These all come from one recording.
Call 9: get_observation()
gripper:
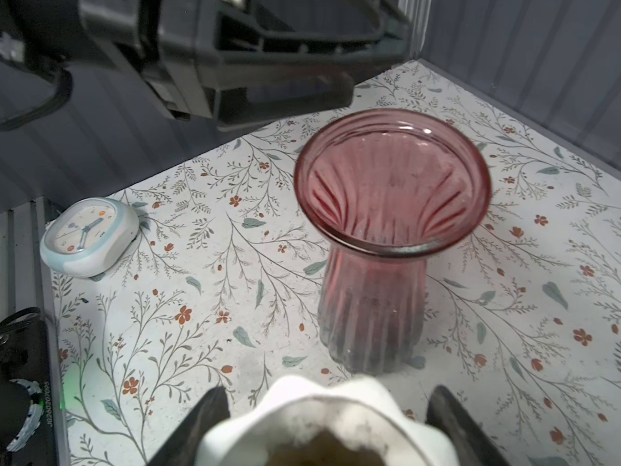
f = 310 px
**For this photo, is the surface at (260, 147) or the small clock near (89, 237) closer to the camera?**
The small clock near (89, 237), I think.

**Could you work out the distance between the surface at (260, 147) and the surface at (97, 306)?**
Around 303 mm, point to point.

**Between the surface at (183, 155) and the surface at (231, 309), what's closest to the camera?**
The surface at (231, 309).

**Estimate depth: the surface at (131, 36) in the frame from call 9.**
That's 86 mm.

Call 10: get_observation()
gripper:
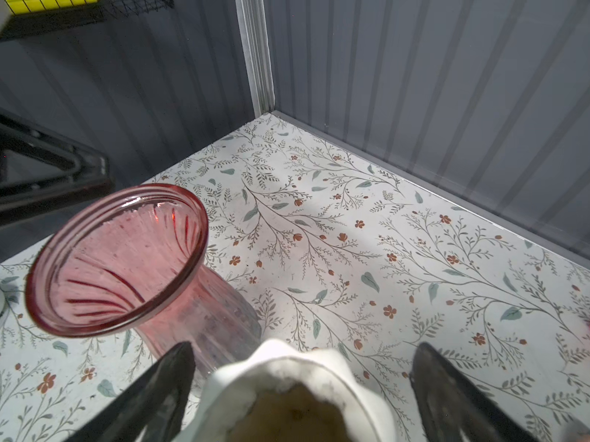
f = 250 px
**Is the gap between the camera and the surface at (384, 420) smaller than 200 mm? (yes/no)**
Yes.

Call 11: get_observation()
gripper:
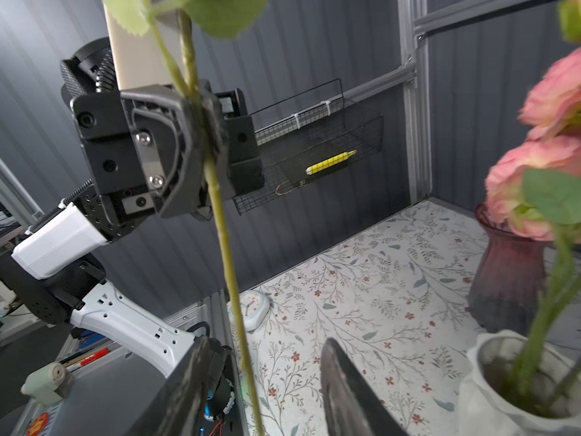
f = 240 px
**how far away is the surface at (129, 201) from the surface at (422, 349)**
About 535 mm apart.

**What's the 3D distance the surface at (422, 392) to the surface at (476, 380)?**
Around 262 mm.

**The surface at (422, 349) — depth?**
482 mm from the camera.

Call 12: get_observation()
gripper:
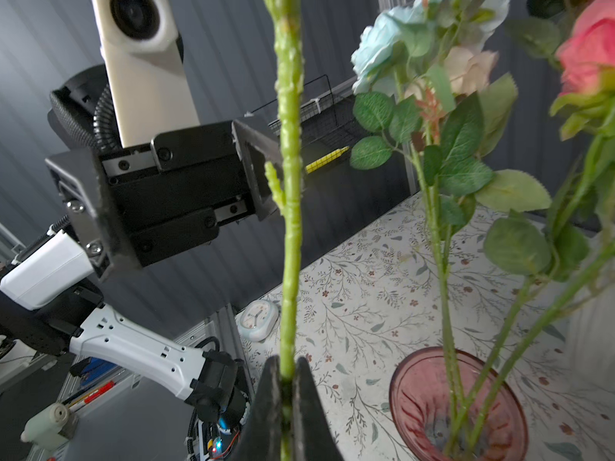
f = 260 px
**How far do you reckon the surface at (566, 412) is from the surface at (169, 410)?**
Roughly 701 mm in a straight line.

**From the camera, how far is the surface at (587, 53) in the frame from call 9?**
412 mm or so.

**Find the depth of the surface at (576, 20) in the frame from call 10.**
Estimated at 260 mm.

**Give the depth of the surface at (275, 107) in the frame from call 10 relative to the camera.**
About 718 mm from the camera.

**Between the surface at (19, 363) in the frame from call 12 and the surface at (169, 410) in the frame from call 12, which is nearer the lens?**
The surface at (169, 410) in the frame from call 12 is nearer the lens.

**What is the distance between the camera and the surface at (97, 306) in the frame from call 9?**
The surface at (97, 306) in the frame from call 9 sits about 377 mm away.

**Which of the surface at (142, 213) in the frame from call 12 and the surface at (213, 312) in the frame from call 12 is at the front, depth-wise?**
The surface at (142, 213) in the frame from call 12 is in front.

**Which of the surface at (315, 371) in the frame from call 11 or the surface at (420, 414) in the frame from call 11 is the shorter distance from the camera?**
The surface at (420, 414) in the frame from call 11.

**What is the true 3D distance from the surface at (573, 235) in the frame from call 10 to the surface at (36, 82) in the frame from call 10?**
Somewhere around 866 mm.

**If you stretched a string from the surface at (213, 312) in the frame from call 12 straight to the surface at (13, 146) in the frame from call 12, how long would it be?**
roughly 575 mm

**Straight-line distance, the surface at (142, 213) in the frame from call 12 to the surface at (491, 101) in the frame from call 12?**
It comes to 280 mm.

